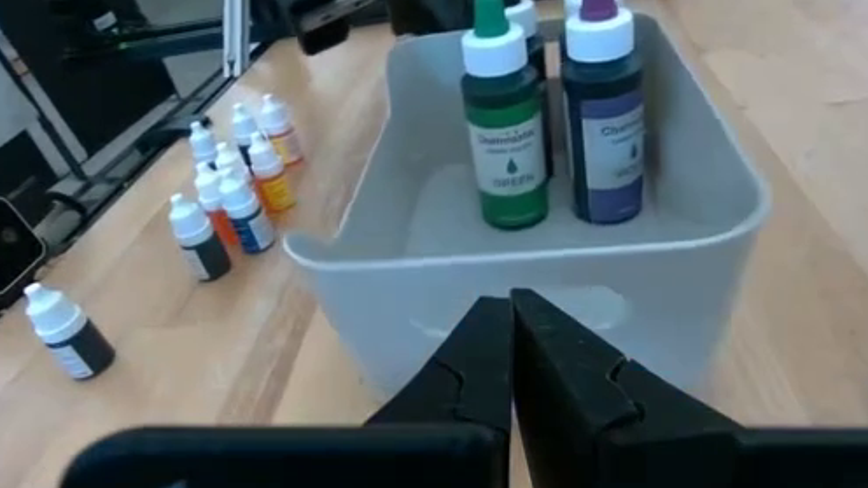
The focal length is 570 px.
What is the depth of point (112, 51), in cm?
69.0
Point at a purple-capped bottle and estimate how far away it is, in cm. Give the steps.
Pixel: (601, 70)
Edge pixels: (566, 89), (642, 85)
Size in pixels = √((642 − 566)² + (89 − 85)²) = 76 px
True size ≈ 3.0 cm
Distance from the camera = focal length × true size / size in pixels = 570 × 3.0 / 76 = 22.5 cm
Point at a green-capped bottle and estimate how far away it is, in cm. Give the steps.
Pixel: (499, 79)
Edge pixels: (466, 104), (539, 93)
Size in pixels = √((539 − 466)² + (104 − 93)²) = 74 px
True size ≈ 3.1 cm
Distance from the camera = focal length × true size / size in pixels = 570 × 3.1 / 74 = 23.9 cm
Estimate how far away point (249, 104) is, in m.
0.507
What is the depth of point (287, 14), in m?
0.313
